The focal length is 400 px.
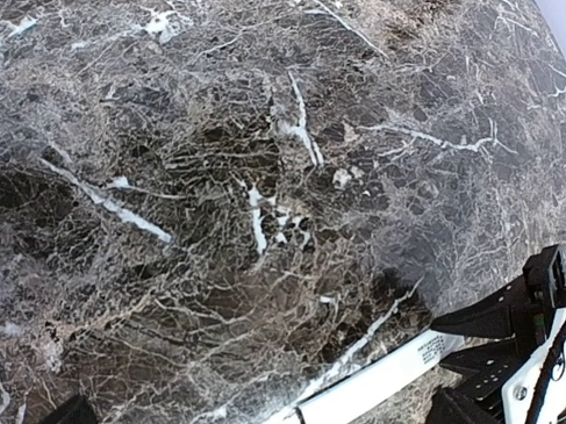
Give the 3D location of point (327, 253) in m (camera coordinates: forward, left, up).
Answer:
(0.253, -0.028, -0.027)

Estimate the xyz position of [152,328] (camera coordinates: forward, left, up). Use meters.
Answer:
(0.197, 0.068, -0.062)

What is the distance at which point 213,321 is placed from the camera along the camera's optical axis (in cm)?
21.3

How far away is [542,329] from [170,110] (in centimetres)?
25.3

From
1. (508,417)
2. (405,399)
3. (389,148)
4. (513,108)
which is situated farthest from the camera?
(513,108)

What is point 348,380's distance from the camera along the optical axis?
0.241 meters

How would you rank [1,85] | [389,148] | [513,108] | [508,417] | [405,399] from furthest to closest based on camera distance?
1. [513,108]
2. [389,148]
3. [405,399]
4. [1,85]
5. [508,417]

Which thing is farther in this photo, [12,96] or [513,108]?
[513,108]

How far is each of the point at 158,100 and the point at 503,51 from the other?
44.5 cm

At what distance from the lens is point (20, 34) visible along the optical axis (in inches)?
7.53

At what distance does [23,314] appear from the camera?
0.168 m

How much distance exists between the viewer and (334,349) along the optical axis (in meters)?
0.242

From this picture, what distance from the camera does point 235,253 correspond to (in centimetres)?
22.7

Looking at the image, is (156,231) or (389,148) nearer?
(156,231)

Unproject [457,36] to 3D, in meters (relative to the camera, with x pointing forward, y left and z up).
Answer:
(0.390, -0.198, 0.194)

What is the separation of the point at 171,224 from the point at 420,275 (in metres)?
0.184

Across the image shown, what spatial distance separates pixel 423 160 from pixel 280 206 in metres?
0.140

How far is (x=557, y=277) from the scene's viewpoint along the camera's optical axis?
20.7 centimetres

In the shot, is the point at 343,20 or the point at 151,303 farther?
the point at 343,20

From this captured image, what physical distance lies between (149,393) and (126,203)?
4.07 inches

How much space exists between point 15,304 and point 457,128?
370 mm

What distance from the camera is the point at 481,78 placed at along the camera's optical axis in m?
0.391

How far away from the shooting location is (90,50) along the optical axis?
0.210 m
